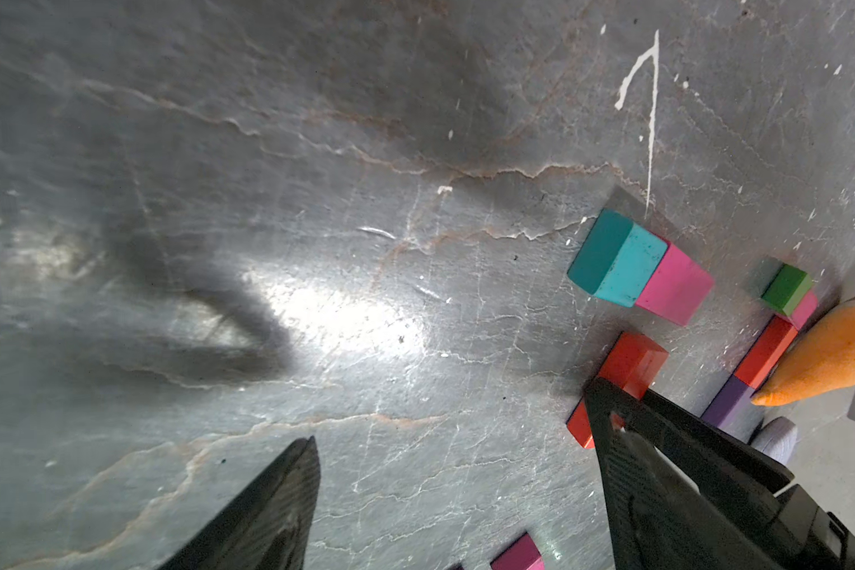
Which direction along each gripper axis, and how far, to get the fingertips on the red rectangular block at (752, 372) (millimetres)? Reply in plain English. In the end effector's own frame, reaching the red rectangular block at (752, 372) takes a move of 247 millimeters to the right, 145 millimeters down and 181 millimeters forward.
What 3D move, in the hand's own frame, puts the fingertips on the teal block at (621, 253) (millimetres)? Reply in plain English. In the end effector's frame, the offset from the fingertips to the teal block at (621, 253) is 57 millimeters to the right, 26 millimeters up and 59 millimeters forward.
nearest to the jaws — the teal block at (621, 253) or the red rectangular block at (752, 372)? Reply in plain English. The jaws are nearer to one of the teal block at (621, 253) and the red rectangular block at (752, 372), namely the teal block.
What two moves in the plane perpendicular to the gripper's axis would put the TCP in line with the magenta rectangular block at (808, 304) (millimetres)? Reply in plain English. The alignment correction needed for the magenta rectangular block at (808, 304) in the gripper frame is 281 millimeters to the right and 88 millimeters down.
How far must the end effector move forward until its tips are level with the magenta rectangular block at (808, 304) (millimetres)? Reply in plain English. To be level with the magenta rectangular block at (808, 304), the gripper must still advance 192 millimeters.
